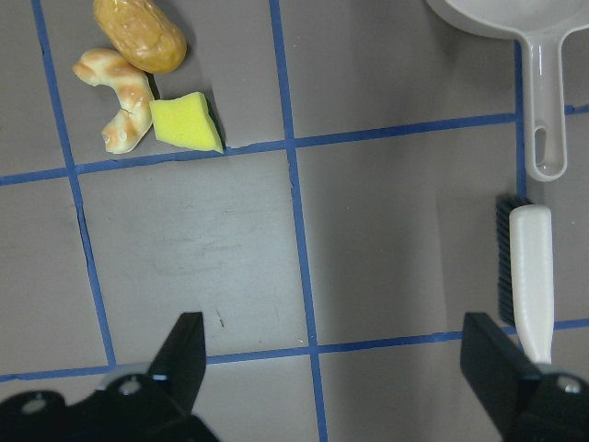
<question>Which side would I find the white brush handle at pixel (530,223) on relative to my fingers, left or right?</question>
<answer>The answer is right.</answer>
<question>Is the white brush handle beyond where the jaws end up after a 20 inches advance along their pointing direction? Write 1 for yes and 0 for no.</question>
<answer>0</answer>
